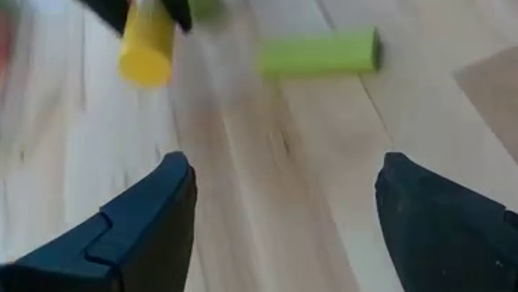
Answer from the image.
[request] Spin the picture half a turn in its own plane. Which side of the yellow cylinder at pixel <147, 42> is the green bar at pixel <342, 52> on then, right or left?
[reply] Left
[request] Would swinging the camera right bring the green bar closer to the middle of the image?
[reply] Yes
